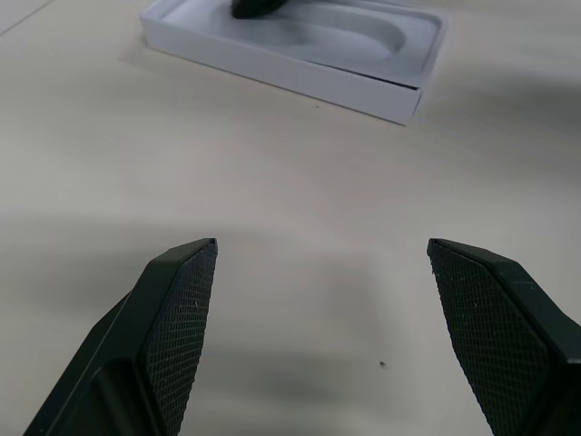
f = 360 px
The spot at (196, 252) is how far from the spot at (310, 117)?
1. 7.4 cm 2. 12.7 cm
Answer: 2
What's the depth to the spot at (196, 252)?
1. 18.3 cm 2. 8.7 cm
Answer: 2
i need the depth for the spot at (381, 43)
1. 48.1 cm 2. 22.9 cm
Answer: 2
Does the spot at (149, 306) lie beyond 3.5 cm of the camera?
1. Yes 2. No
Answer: 1
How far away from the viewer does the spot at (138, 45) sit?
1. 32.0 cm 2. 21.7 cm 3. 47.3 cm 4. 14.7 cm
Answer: 2
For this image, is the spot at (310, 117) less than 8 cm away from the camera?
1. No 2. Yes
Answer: 1
